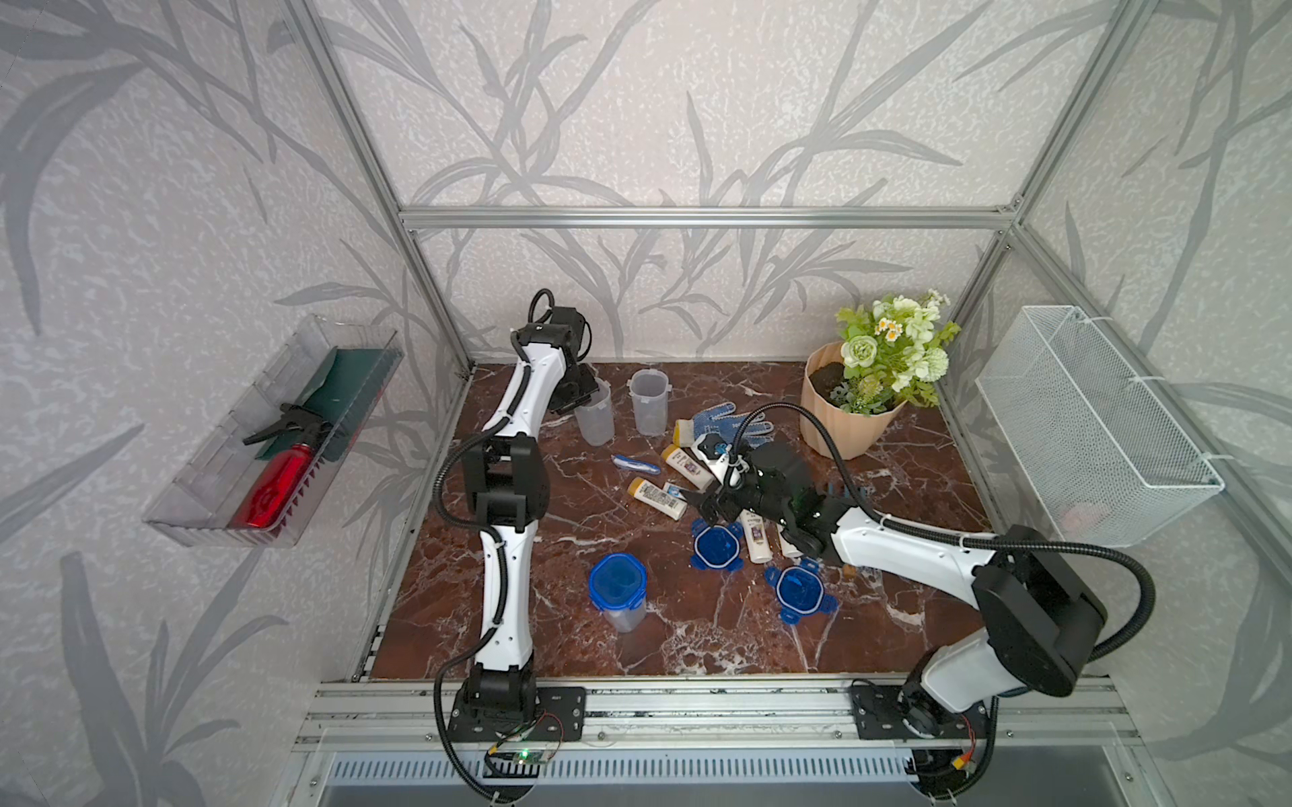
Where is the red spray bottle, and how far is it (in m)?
(302, 428), 0.661 m
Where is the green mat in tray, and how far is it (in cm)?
(346, 382), 77.7 cm
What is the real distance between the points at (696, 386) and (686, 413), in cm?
8.6
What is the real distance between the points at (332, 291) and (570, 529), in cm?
57.5
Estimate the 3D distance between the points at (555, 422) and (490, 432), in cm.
48.1
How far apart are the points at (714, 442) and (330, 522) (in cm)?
64.5
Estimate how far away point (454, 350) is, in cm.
117.3
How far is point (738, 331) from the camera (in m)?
1.216
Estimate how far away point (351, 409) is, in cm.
66.7
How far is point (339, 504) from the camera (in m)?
0.836
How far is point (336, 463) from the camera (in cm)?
66.3
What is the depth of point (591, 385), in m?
0.935
